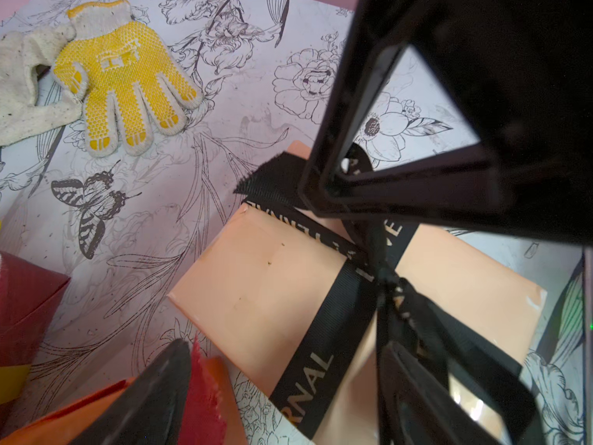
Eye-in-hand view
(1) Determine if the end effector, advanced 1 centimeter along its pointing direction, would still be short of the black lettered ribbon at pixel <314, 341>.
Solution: yes
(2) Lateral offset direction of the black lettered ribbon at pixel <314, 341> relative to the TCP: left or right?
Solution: I'd say right.
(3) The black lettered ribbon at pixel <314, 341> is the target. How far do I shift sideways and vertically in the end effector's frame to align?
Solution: Move the gripper 1.4 cm to the right and 3.2 cm down.
